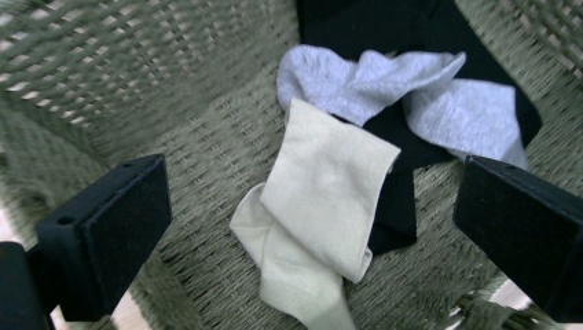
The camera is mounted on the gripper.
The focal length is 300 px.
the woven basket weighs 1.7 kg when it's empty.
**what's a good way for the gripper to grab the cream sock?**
pinch a fold and lift gently

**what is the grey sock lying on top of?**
the grey sock is lying on the black cloth.

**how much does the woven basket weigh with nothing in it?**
1.7 kg

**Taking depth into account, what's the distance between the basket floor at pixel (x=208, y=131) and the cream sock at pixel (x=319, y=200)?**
11.0 centimetres

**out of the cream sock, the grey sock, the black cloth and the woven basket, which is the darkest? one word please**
cloth

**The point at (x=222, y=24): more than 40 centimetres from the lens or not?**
no

